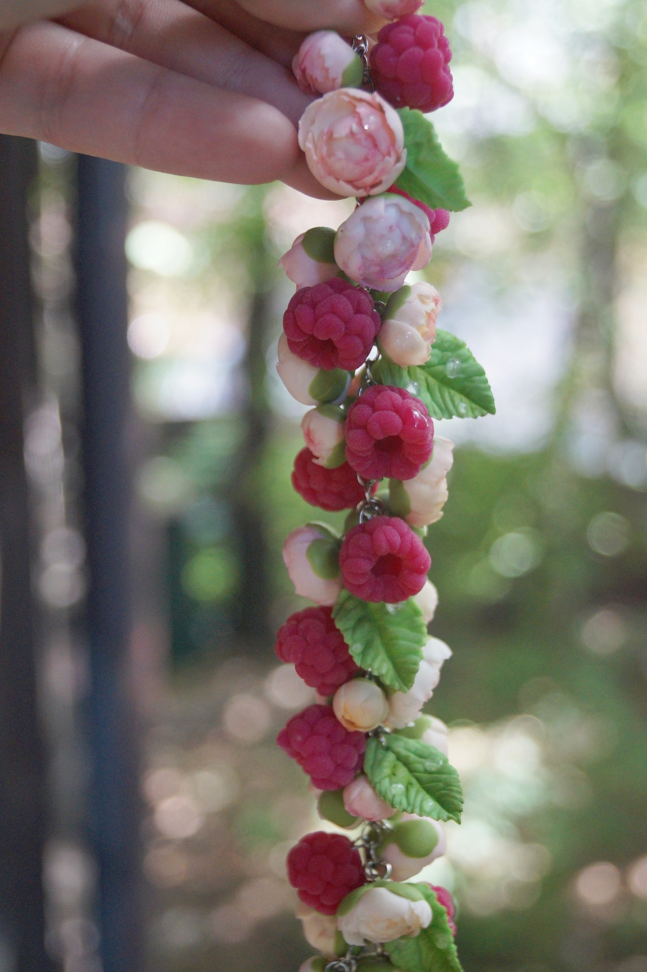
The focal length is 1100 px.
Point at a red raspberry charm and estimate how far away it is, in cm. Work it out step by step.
Pixel: (388, 434)
Edge pixels: (383, 385), (392, 478)
Apparent size = √((392 − 383)² + (478 − 385)²) = 93 px
True size ≈ 1.2 cm
Depth = focal length × true size / apparent size = 1100 × 1.2 / 93 = 14.2 cm
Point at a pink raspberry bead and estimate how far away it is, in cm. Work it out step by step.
Pixel: (332, 325)
Edge pixels: (283, 321), (378, 329)
Apparent size = √((378 − 283)² + (329 − 321)²) = 95 px
True size ≈ 1.2 cm
Depth = focal length × true size / apparent size = 1100 × 1.2 / 95 = 13.9 cm
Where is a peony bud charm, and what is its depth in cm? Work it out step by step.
Pixel: (352, 142)
Edge pixels: (317, 100), (389, 185)
Apparent size = √((389 − 317)² + (185 − 100)²) = 111 px
True size ≈ 1.4 cm
Depth = focal length × true size / apparent size = 1100 × 1.4 / 111 = 13.9 cm
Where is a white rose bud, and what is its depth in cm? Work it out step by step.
Pixel: (383, 918)
Edge pixels: (337, 924), (430, 911)
Apparent size = √((430 − 337)² + (924 − 911)²) = 94 px
True size ≈ 1.3 cm
Depth = focal length × true size / apparent size = 1100 × 1.3 / 94 = 15.2 cm
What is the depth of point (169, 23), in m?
0.168
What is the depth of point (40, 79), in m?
0.170
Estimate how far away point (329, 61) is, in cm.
14.0
